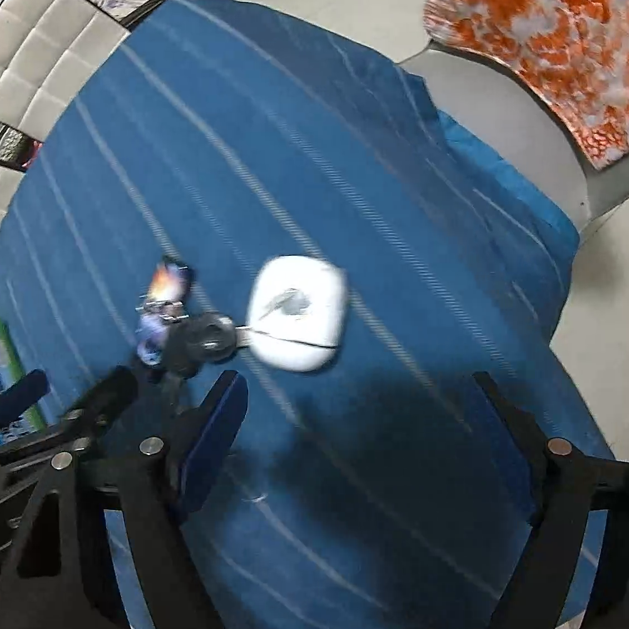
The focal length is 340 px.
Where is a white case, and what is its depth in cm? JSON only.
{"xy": [299, 318], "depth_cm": 16.0}
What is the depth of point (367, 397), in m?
0.174
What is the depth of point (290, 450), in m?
0.181
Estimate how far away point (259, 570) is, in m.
0.184
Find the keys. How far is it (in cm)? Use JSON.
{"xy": [202, 341], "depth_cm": 18.2}
